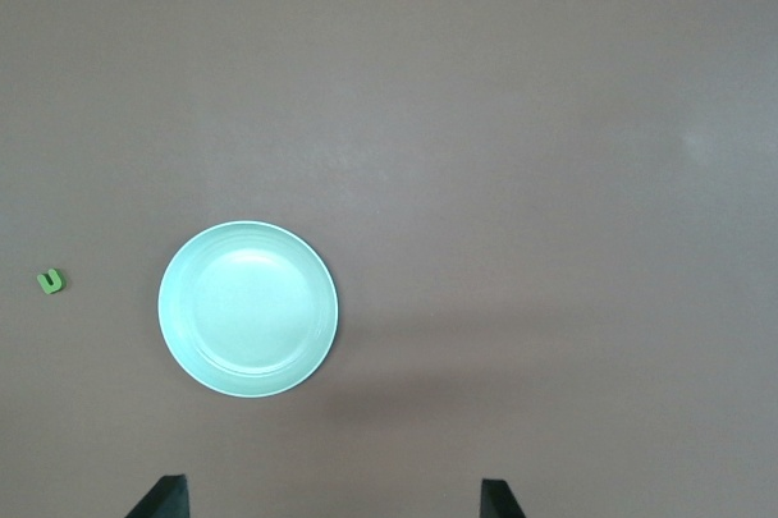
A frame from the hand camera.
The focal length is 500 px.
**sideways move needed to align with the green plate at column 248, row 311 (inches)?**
5.0 in left.

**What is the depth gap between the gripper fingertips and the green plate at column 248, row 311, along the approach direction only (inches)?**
~16.1 in.

